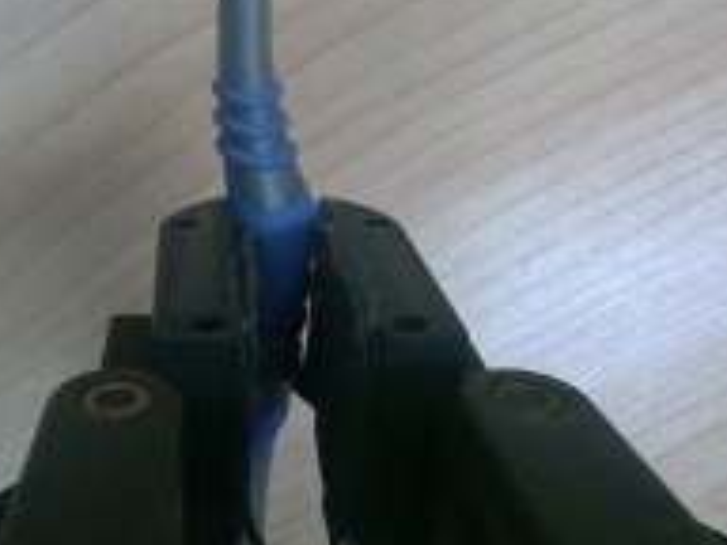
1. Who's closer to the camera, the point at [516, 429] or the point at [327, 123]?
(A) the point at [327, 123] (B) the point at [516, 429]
B
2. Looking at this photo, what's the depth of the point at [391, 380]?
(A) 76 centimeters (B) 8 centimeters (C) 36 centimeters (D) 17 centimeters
B
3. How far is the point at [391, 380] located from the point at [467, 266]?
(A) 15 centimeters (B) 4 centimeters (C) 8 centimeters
C
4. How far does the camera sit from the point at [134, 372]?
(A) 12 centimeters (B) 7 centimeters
B
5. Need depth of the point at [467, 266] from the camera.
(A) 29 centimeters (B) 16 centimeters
B
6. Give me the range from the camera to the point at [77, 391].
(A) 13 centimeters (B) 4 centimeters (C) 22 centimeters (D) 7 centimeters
D
